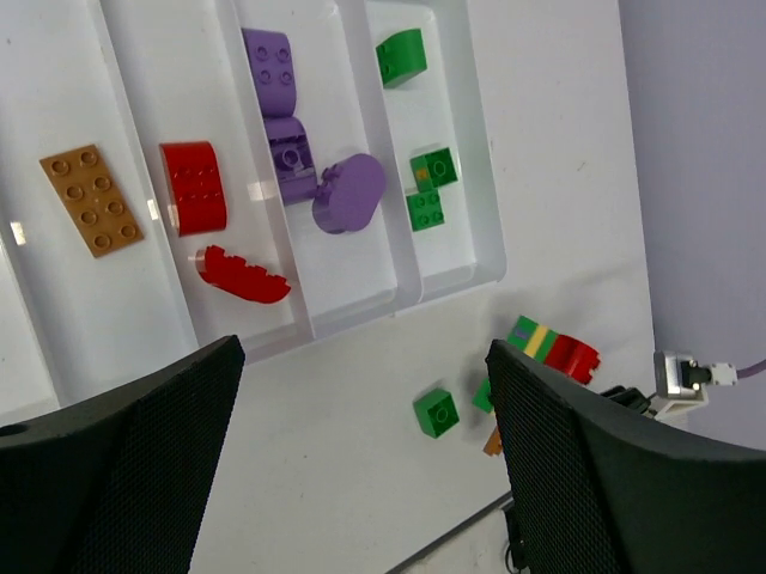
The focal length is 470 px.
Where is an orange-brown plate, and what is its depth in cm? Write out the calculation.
Pixel: (91, 200)
Opposite edges: (67, 152), (119, 249)
Size in the image = sqrt((119 - 67)^2 + (249 - 152)^2) = 110 px
Physical size: about 6.3 cm
Depth = focal length * physical size / size in the image = 470 * 6.3 / 110 = 26.9 cm
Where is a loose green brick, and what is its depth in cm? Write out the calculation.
Pixel: (437, 413)
Opposite edges: (428, 392), (444, 433)
Size in the image = sqrt((444 - 428)^2 + (433 - 392)^2) = 44 px
Physical size: about 4.1 cm
Depth = focal length * physical size / size in the image = 470 * 4.1 / 44 = 43.8 cm
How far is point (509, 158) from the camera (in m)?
0.492
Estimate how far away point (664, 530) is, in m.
0.059
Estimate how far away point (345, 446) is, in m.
0.401
